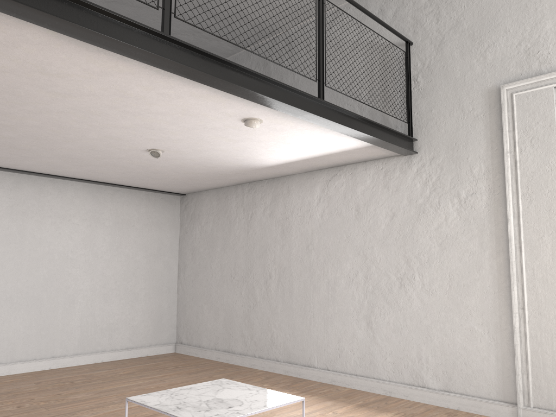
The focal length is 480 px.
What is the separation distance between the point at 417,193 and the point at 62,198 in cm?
454

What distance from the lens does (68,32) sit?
8.10ft

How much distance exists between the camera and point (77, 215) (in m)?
6.54

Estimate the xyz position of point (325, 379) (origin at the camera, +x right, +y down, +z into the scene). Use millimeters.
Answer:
(535, 1883, 5424)

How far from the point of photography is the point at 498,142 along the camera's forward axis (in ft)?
14.4

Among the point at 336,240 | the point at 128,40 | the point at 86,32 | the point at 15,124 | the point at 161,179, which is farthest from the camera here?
the point at 161,179

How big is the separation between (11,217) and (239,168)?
2.88 metres

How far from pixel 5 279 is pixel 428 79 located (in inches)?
212

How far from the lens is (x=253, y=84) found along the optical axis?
131 inches

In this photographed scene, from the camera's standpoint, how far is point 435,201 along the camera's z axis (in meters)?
4.75

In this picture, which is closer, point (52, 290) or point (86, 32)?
point (86, 32)

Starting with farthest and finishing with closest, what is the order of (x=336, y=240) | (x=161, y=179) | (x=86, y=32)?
(x=161, y=179) > (x=336, y=240) > (x=86, y=32)

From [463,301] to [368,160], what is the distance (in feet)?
5.87

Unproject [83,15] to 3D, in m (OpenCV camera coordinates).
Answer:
(-1.00, -1.01, 2.47)

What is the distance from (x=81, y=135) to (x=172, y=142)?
815 millimetres

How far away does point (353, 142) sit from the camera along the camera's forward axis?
4.57 m

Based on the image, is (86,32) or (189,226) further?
(189,226)

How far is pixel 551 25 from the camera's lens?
13.6 ft

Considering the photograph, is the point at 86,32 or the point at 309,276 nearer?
the point at 86,32

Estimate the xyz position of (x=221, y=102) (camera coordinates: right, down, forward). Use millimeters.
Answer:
(-415, -804, 3525)

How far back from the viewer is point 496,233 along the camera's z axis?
4.32 metres

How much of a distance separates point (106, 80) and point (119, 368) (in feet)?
14.1

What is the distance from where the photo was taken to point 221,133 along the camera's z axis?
4.29 m
